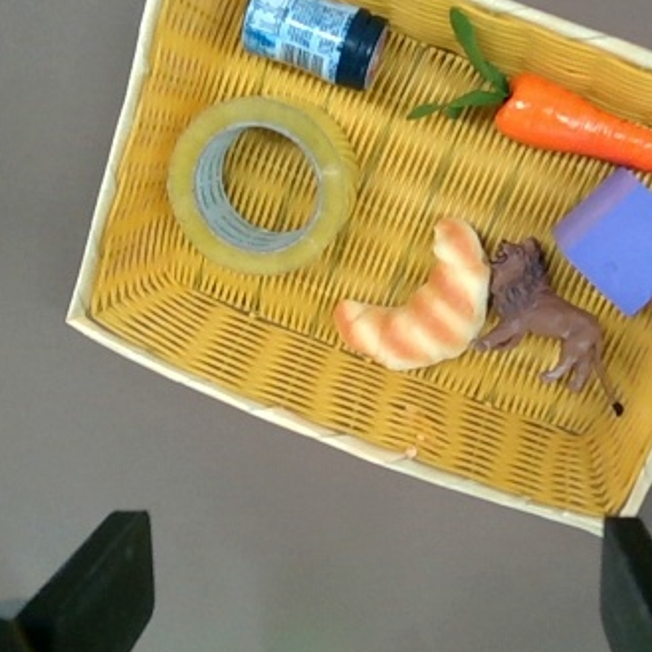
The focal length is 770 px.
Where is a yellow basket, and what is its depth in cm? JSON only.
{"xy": [472, 425], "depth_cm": 52.6}
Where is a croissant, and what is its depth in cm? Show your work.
Pixel: (433, 329)
Edges: (366, 354), (487, 257)
Apparent size = sqrt((487 - 366)^2 + (354 - 257)^2) = 155 px
True size: about 10.3 cm
Depth = focal length * true size / apparent size = 770 * 10.3 / 155 = 51.2 cm
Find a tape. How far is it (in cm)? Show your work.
Pixel: (228, 240)
Edges: (169, 170), (353, 201)
Apparent size = sqrt((353 - 169)^2 + (201 - 170)^2) = 187 px
True size: about 11.4 cm
Depth = focal length * true size / apparent size = 770 * 11.4 / 187 = 46.9 cm
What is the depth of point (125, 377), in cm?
56.6
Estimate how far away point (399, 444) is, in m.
0.499
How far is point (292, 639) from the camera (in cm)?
60.7
